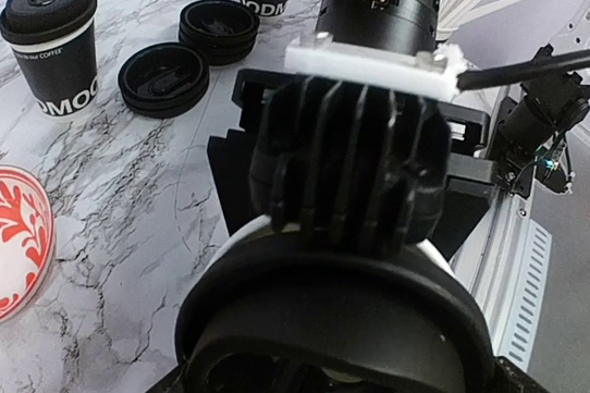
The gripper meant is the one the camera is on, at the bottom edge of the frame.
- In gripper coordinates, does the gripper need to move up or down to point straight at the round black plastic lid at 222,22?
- up
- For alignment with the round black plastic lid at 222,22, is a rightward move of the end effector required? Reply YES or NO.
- NO
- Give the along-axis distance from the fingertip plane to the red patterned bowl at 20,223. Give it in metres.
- 0.111 metres
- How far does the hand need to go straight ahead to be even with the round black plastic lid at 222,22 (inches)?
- 14.2 inches
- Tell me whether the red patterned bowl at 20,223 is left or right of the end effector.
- left
